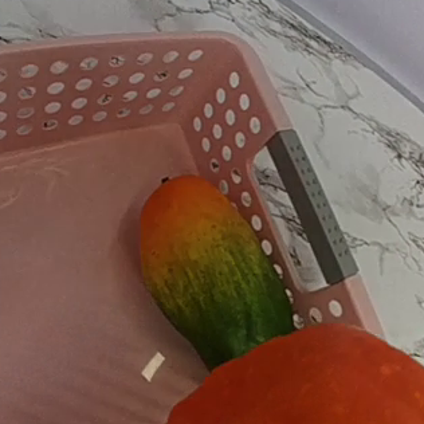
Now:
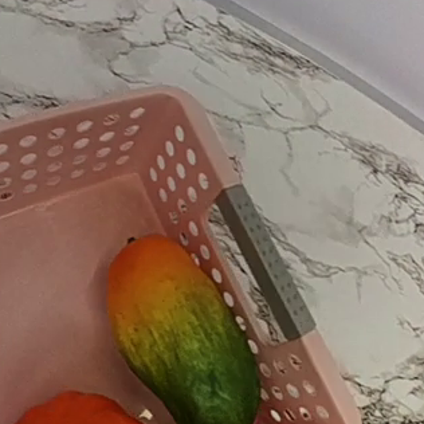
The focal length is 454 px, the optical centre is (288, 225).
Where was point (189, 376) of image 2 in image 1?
[225, 318]
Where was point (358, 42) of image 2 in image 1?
[388, 35]
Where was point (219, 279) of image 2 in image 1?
[258, 227]
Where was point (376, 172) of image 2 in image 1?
[400, 157]
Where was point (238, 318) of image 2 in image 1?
[275, 266]
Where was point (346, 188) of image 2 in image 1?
[373, 168]
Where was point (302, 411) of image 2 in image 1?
hidden
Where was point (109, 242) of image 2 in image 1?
[146, 185]
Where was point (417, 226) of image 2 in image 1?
out of view
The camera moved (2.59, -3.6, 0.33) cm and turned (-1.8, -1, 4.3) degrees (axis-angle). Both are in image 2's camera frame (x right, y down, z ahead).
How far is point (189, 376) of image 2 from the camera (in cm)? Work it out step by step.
Same point in image 1: (225, 318)
Lens distortion: too large to triangulate
Depth ≈ 20.6 cm
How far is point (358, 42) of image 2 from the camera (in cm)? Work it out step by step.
Same point in image 1: (388, 35)
Lens distortion: too large to triangulate
Depth ≈ 42.9 cm
